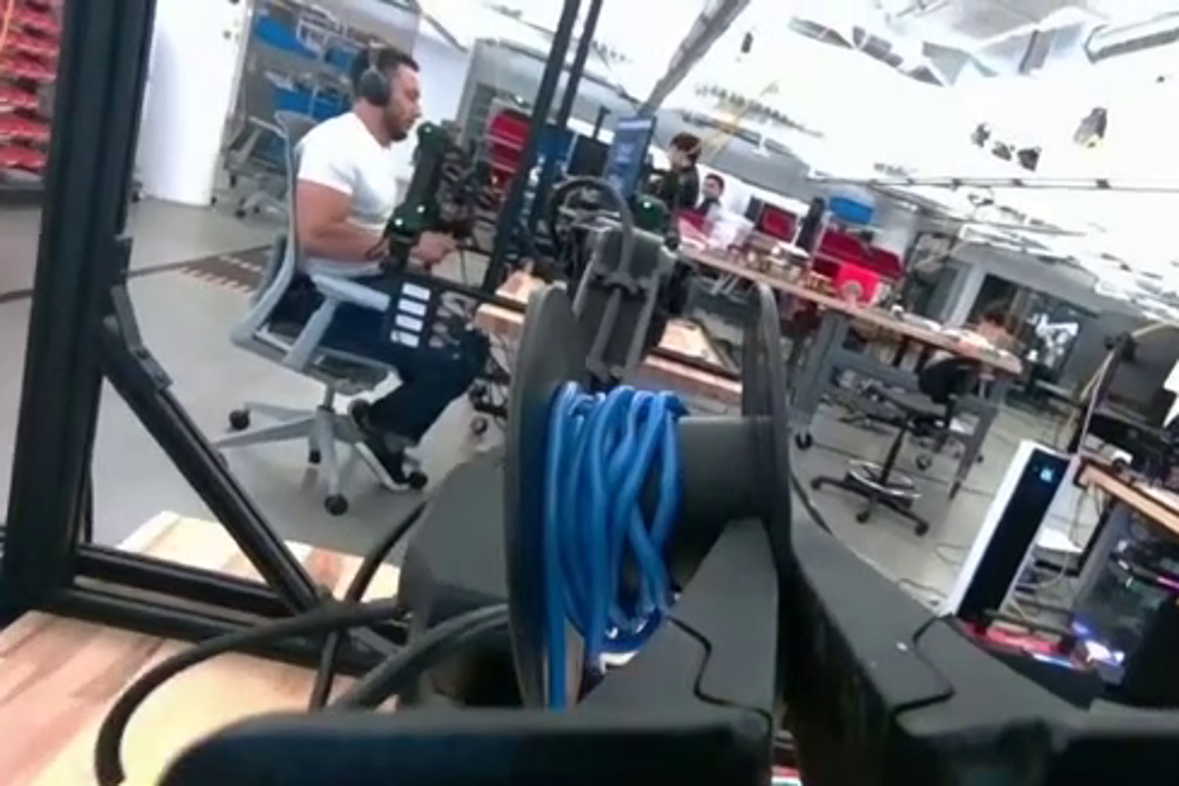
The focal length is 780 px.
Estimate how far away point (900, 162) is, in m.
5.111
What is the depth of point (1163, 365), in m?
3.532
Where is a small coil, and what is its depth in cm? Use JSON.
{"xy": [603, 521], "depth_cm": 11.4}
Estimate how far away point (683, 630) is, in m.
0.071
